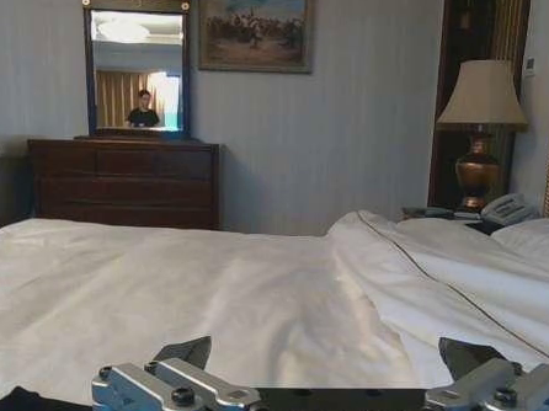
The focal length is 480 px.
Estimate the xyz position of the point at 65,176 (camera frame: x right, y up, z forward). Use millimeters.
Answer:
(-1288, 175, 3078)

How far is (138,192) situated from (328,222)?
4.616 ft

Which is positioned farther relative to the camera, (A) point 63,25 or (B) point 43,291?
(A) point 63,25

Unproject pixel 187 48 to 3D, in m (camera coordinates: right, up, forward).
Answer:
(-0.593, 1.079, 3.438)

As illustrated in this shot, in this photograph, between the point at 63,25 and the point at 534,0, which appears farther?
the point at 63,25

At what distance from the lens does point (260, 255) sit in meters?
1.345

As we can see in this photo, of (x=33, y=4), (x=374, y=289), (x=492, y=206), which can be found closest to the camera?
(x=374, y=289)

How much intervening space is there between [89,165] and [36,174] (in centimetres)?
32.7

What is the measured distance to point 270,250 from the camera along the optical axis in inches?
56.30

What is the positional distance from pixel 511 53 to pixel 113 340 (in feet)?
8.039

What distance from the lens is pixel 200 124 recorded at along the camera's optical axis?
11.655 ft

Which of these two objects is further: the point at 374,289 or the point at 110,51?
the point at 110,51

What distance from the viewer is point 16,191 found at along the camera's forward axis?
3237mm

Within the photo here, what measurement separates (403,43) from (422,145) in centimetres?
75.1

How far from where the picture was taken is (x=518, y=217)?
1.979m

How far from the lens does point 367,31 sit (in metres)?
3.485

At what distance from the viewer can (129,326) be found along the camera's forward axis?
0.805 meters

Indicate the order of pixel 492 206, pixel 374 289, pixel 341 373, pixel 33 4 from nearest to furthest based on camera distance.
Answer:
pixel 341 373
pixel 374 289
pixel 492 206
pixel 33 4

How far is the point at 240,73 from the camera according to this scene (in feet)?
11.504

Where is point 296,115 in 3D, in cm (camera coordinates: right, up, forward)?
(16.2, 65.4, 356.0)

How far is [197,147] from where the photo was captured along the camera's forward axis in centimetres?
307.8

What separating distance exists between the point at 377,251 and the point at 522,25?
189.3 centimetres

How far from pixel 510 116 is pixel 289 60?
69.03 inches
